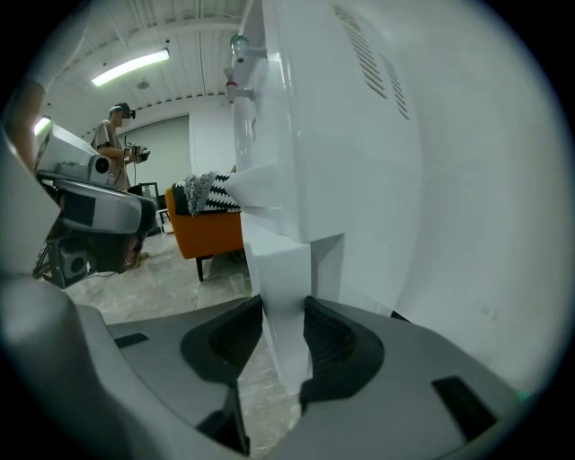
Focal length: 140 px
nearer of the surface at x=272, y=261 and the surface at x=209, y=269: surface at x=272, y=261
the surface at x=173, y=284 z distance from camera (millimetres): 654
the surface at x=215, y=128 distance from viewpoint (millimetres): 2363
